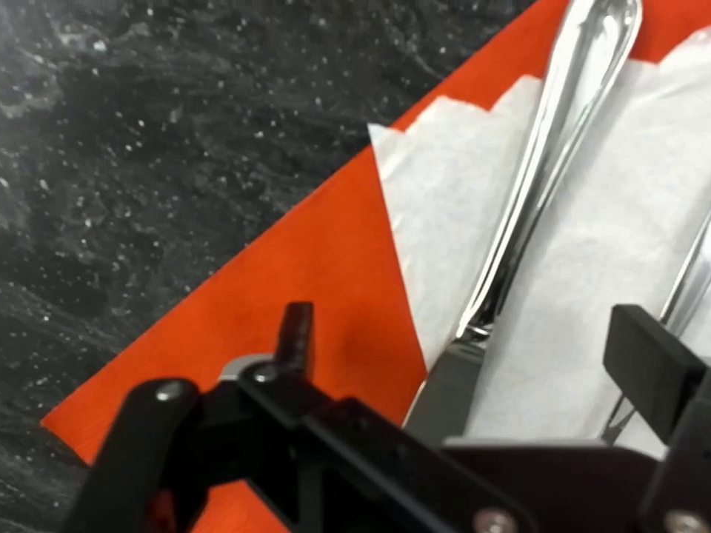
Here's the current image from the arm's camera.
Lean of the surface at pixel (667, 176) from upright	89 deg
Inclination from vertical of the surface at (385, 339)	89 deg
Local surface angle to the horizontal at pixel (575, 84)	10 deg
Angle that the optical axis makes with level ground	81 deg
